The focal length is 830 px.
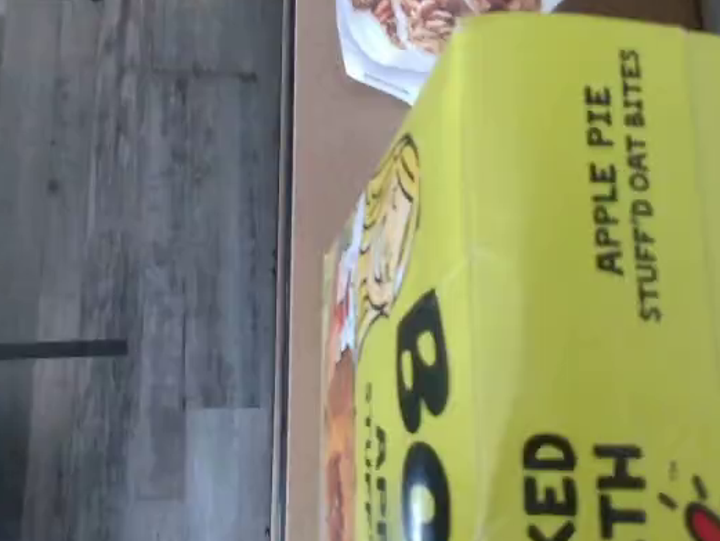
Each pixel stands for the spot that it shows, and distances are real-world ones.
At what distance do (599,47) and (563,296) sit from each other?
39 mm

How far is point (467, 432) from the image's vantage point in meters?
0.114

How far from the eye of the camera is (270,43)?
3.546ft

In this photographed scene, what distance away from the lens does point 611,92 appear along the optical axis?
124 mm

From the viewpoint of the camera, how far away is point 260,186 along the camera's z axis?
103.3 cm

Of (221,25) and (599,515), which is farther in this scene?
(221,25)

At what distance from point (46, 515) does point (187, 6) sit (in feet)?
2.107

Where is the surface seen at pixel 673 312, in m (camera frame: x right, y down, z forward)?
(0.044, 0.006, 0.117)

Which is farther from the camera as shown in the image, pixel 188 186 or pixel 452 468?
pixel 188 186

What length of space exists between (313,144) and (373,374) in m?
0.135

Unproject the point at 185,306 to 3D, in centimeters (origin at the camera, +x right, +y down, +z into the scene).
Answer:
(-20.7, 4.3, 98.5)

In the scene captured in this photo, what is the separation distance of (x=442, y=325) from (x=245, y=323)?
0.880 metres

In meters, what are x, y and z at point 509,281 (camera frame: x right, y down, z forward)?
(0.021, 0.002, 0.117)

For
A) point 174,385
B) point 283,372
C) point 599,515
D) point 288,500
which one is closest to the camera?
point 599,515

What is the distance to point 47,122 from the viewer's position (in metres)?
1.021

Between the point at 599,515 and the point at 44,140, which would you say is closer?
the point at 599,515

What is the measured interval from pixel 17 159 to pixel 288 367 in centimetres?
84.8

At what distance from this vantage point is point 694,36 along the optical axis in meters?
0.129

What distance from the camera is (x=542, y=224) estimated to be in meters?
0.118

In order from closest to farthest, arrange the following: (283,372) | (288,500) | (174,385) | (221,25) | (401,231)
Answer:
(401,231) < (288,500) < (283,372) < (174,385) < (221,25)

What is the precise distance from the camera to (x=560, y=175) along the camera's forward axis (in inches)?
4.74

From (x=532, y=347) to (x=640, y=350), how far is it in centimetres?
1.5

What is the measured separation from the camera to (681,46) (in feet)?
0.421
